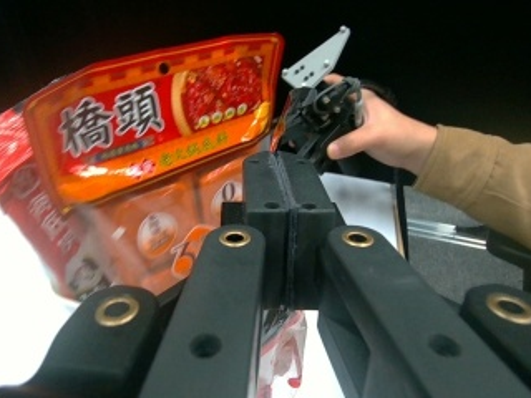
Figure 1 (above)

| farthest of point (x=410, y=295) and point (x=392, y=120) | Point (x=392, y=120) |
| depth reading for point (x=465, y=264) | 1373 mm |
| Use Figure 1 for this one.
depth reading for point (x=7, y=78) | 1224 mm |
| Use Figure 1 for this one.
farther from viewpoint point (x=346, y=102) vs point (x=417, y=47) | Point (x=417, y=47) |
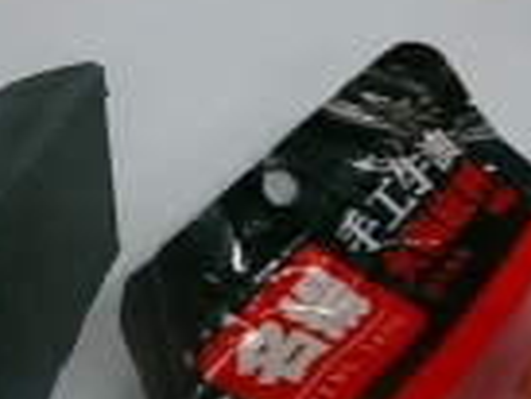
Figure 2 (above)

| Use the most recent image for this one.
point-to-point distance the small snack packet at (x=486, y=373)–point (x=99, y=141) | 102 mm |
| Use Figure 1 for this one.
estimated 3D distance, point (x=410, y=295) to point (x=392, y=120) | 373 mm |
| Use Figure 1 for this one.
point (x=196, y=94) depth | 256 mm |
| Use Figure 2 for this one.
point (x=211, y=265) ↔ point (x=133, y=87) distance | 71 mm |
